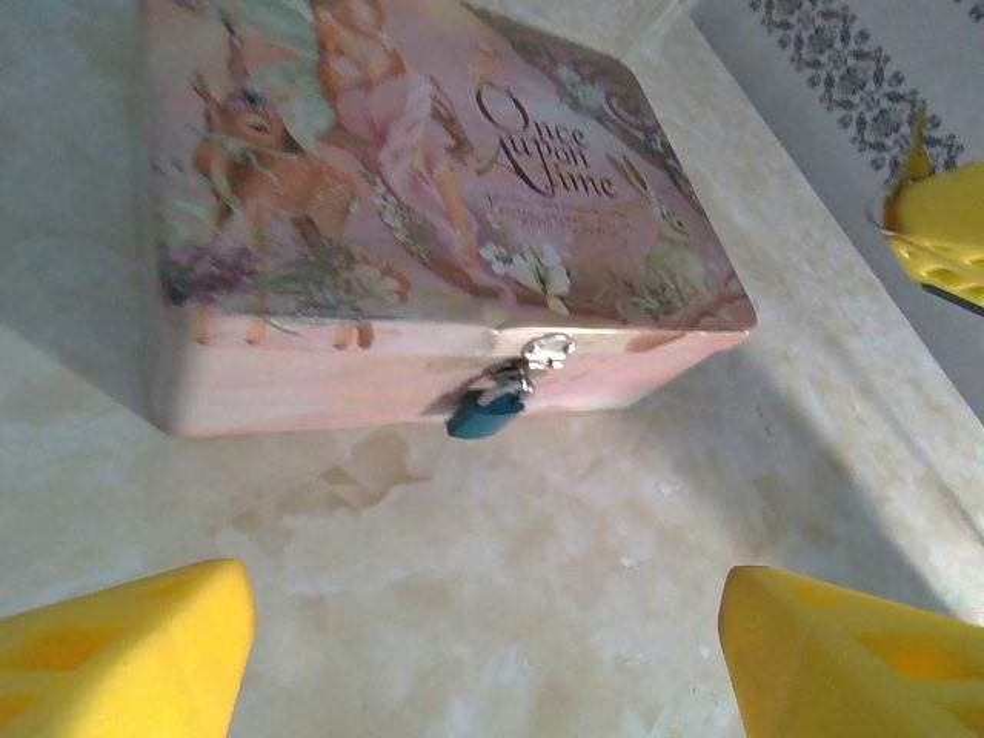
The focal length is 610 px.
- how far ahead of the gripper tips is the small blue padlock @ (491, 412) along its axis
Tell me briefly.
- Roughly 137 mm ahead of the tips.
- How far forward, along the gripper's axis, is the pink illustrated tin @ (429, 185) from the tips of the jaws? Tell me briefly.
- Around 148 mm to go.
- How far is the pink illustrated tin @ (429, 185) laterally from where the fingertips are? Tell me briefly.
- 20 mm to the left or so.
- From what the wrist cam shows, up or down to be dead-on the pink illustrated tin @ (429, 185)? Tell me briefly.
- Needs to go up.
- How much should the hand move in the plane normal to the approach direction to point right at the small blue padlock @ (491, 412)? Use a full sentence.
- The gripper should go 2 mm to the right and 46 mm down.
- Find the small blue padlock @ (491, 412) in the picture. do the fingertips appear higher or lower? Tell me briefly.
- In the picture, the fingertips appear lower than the small blue padlock @ (491, 412).
